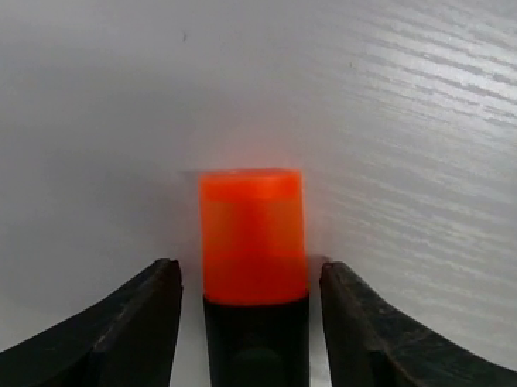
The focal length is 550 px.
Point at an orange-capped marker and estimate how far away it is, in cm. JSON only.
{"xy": [252, 209], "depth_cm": 13.2}
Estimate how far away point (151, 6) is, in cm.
14.1
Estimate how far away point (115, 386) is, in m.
0.09
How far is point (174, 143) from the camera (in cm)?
14.7
